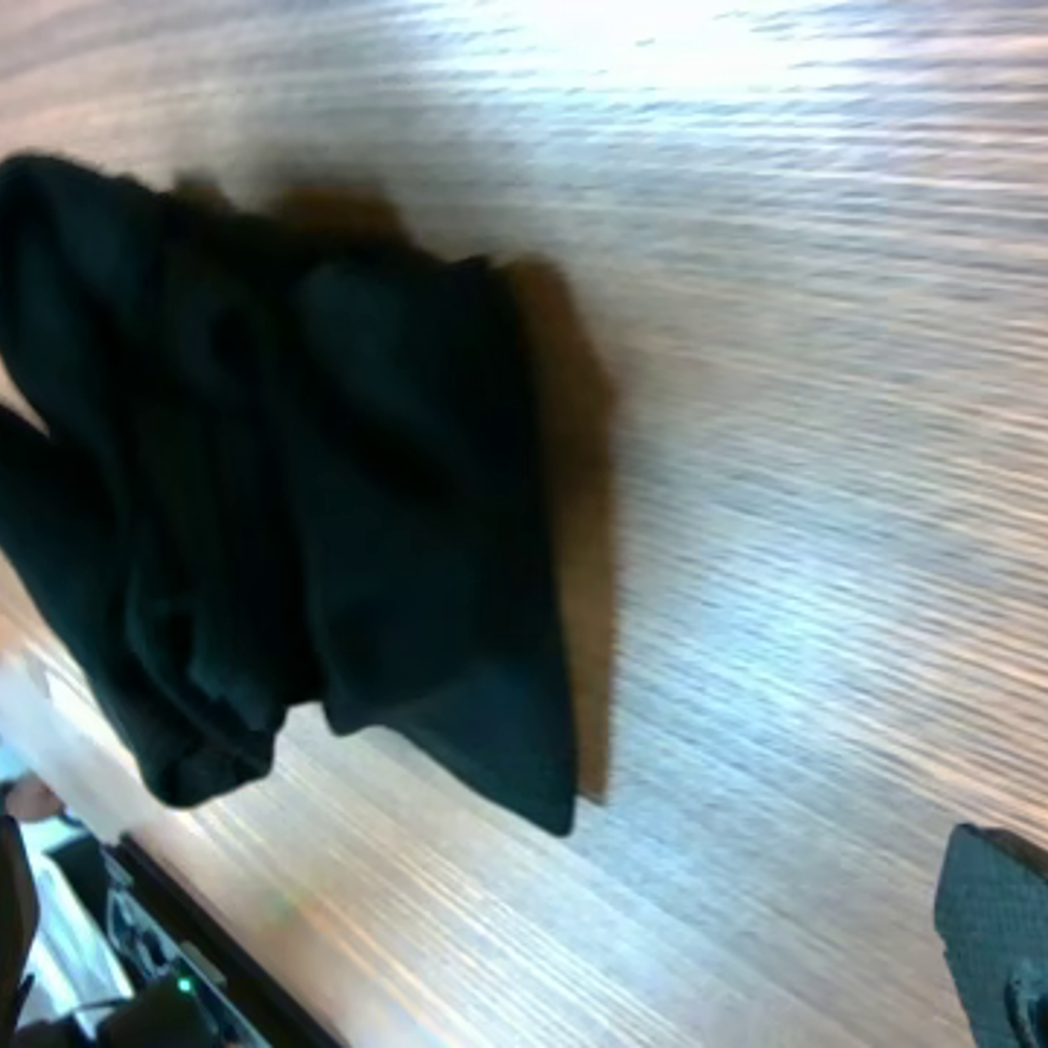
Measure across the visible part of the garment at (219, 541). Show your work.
Actual size ~ 17.5 cm
Edge pixels: (201, 800), (242, 216)
Size in pixels = sqrt((242 - 201)**2 + (800 - 216)**2) = 585 px
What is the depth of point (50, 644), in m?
0.622
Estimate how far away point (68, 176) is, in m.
0.227
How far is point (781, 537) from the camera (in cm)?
19.2
